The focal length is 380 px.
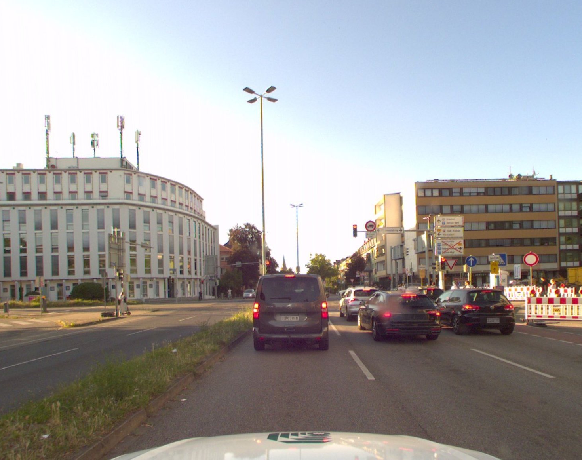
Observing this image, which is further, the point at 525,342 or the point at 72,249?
the point at 72,249

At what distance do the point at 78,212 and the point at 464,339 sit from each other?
64.6 metres

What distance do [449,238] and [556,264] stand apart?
163ft

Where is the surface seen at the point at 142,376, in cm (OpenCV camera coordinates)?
(-213, 208, 529)

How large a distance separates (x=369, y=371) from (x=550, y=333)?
8.34 metres

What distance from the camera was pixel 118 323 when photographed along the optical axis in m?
19.7

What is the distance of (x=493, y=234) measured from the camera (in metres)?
63.3

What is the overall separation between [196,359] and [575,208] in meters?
75.7

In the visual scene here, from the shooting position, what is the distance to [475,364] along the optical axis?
7150 millimetres

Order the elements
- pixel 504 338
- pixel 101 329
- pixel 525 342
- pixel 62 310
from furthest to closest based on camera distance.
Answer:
pixel 62 310, pixel 101 329, pixel 504 338, pixel 525 342

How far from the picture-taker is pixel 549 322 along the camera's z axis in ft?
43.4

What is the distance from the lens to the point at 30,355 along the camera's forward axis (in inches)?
384

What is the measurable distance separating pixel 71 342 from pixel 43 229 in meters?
58.6

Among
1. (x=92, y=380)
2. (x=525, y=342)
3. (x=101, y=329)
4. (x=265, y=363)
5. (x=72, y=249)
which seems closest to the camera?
(x=92, y=380)

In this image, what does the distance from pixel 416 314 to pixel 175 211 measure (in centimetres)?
6449

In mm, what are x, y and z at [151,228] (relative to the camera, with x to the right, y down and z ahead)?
(-23436, 5, 65400)

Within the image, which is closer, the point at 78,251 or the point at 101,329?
the point at 101,329

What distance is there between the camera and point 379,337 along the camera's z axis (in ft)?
34.4

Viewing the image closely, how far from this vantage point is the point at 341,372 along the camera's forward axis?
6610 millimetres

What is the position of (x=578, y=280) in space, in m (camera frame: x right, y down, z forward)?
(29.67, 5.27, 39.08)

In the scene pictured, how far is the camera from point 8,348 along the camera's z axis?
11.5m

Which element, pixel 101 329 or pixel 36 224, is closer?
pixel 101 329

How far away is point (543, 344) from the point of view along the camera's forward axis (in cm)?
945
